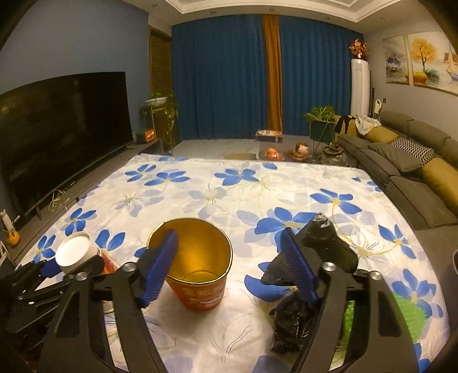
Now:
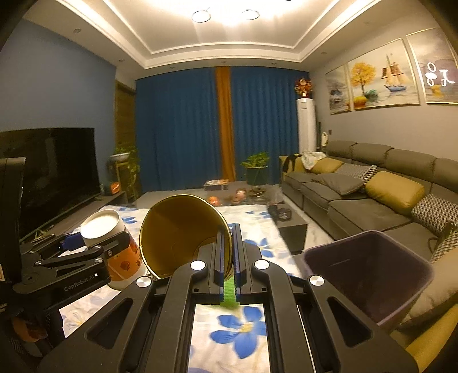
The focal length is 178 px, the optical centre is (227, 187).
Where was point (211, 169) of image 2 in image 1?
[256, 119]
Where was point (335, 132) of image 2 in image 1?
[389, 101]
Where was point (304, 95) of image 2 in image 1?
[359, 56]
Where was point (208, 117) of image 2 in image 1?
[255, 65]
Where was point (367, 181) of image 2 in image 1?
[425, 164]
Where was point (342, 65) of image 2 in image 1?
[401, 36]
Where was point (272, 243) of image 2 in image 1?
[406, 234]
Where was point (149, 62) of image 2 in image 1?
[187, 7]
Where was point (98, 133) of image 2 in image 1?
[130, 78]
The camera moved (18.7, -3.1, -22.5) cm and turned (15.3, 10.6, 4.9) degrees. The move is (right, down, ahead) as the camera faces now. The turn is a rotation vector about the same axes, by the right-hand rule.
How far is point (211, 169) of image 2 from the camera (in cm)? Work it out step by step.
Match in image 1: (256, 119)
Lens distortion: too large to triangulate
Estimated depth ≈ 348.3 cm
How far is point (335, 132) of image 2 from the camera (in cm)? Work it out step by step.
Match in image 1: (389, 101)
Lens distortion: too large to triangulate
Estimated depth ≈ 259.5 cm
